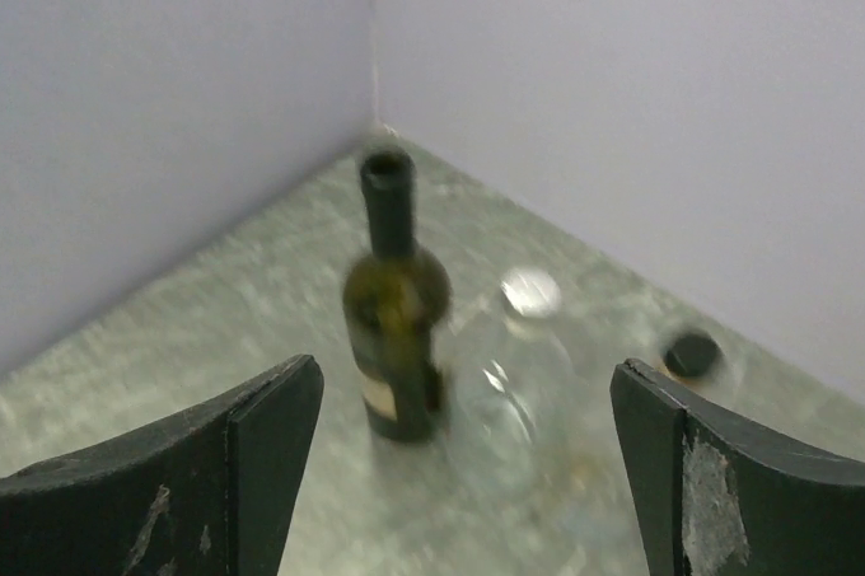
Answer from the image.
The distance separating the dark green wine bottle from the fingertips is 21 cm.
